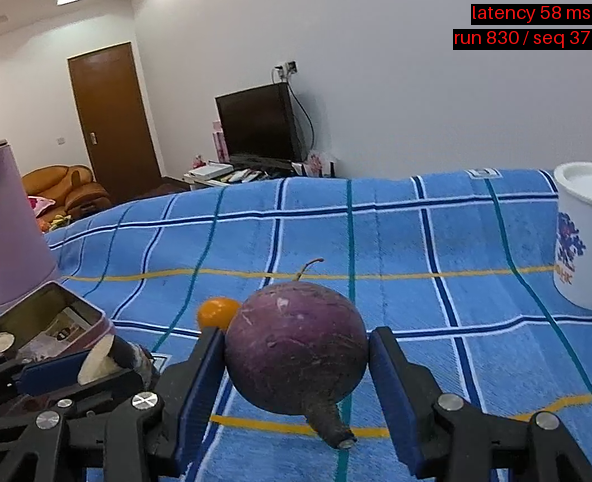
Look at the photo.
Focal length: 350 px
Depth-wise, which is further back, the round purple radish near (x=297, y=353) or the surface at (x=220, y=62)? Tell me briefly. The farther one is the surface at (x=220, y=62).
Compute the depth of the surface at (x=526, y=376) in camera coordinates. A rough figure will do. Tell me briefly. About 16 centimeters.
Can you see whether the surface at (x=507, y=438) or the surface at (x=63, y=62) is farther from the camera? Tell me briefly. The surface at (x=63, y=62) lies farther out.
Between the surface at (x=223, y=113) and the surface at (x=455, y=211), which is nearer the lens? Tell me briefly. Looks like the surface at (x=455, y=211).
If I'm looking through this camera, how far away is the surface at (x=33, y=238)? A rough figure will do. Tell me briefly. Depth: 39 centimeters.
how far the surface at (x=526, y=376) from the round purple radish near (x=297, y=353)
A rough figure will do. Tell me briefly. About 16 centimeters apart.
